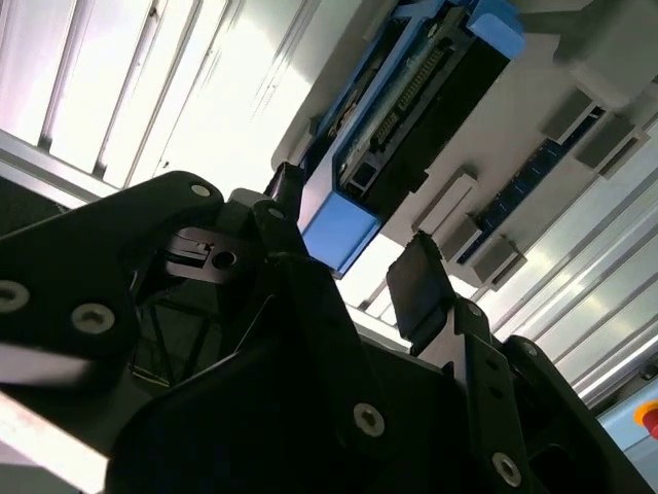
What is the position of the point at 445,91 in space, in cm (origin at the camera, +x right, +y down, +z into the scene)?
(3.7, -4.9, 12.8)

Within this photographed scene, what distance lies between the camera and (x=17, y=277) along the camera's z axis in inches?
2.36

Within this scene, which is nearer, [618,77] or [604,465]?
[604,465]

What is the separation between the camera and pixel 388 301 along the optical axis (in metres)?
0.363

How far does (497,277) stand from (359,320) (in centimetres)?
12.5

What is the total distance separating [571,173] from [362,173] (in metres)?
0.231

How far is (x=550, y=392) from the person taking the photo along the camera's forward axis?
0.331ft

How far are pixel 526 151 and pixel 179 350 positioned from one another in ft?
4.120

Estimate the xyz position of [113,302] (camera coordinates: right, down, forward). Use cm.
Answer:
(-3.4, 0.9, 6.4)

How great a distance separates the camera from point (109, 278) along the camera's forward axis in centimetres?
6.7

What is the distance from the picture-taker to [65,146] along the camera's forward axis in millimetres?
292

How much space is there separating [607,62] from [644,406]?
1.270 feet

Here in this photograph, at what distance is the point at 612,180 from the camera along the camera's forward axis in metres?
0.309

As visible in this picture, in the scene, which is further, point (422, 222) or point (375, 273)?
point (375, 273)

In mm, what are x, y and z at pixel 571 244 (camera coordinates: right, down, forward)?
(202, -1, 336)

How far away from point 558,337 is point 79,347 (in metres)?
0.422

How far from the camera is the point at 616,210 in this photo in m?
0.321

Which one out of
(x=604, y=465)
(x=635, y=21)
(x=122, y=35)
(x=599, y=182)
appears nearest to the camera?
(x=604, y=465)

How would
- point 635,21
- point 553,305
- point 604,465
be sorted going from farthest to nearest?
point 553,305, point 635,21, point 604,465

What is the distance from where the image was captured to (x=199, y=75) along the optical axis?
0.270 m

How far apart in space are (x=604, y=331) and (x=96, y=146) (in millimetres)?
463

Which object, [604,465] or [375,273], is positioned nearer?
[604,465]

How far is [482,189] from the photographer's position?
0.992 feet
